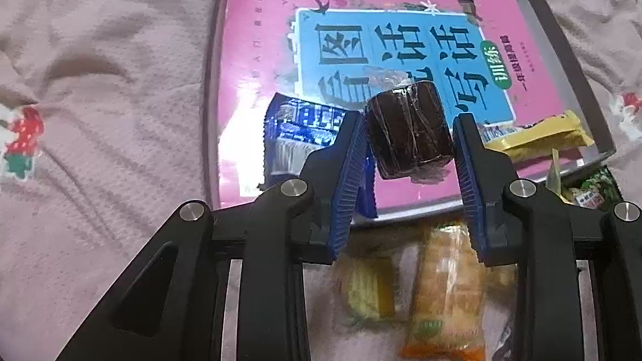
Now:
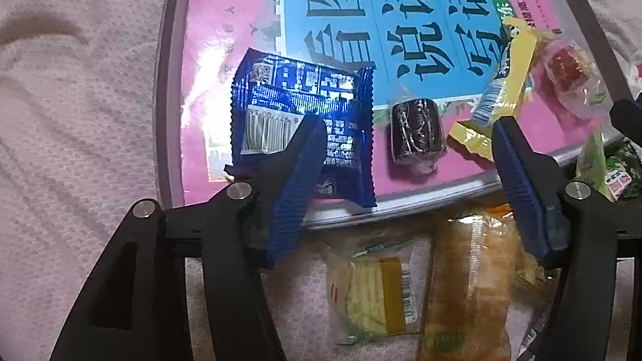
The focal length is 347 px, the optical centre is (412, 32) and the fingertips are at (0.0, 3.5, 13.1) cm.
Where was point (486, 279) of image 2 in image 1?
[462, 277]
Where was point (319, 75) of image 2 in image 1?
[332, 114]
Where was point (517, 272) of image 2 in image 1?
[488, 272]
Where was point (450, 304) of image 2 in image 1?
[432, 296]
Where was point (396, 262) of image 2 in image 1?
[388, 260]
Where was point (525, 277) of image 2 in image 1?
[499, 278]
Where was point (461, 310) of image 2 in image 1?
[441, 301]
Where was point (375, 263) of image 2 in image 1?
[371, 260]
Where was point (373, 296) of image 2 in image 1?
[369, 286]
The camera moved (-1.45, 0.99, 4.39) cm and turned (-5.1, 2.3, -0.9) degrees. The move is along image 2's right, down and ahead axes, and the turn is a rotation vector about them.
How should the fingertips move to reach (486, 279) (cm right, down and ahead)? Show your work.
Match in image 1: (462, 277)
Lens distortion: too large to triangulate
Depth by eye ~ 12.7 cm
Right of the camera ~ 3.4 cm
Down from the camera ~ 11.3 cm
From the fingertips = (right, down, depth) - fingertips = (3.4, 11.3, 12.7) - (0.0, 3.5, 13.1) = (3.4, 7.8, -0.4) cm
Between the fingers? no
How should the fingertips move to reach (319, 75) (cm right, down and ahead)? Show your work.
Match in image 1: (332, 114)
Lens distortion: small
With the camera's turn undone = (332, 114) rotated by (5.1, -2.3, 0.9) degrees = (318, 81)
Parallax in y = 81 - 75 = 6 px, too small to triangulate
Depth by eye ~ 15.8 cm
Right of the camera ~ -4.4 cm
Down from the camera ~ 2.0 cm
From the fingertips = (right, down, depth) - fingertips = (-4.4, 2.0, 15.8) - (0.0, 3.5, 13.1) = (-4.4, -1.5, 2.7) cm
Between the fingers? no
